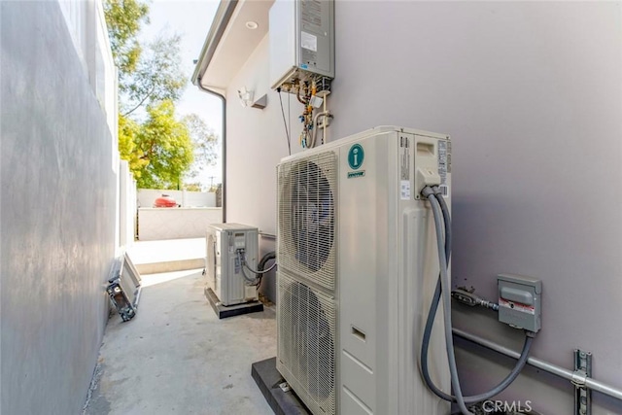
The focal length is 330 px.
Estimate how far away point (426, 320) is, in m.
1.429
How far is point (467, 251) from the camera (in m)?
1.689
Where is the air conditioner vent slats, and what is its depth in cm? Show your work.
Location: (308, 219)
Edges: (307, 157), (310, 280)
Size in pixels = √((310 - 307)² + (280 - 157)²) = 123 px
Real size ≈ 65.5 cm
Depth = focal length · real size / size in pixels = 330 · 65.5 / 123 = 175.7 cm
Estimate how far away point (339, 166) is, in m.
1.577
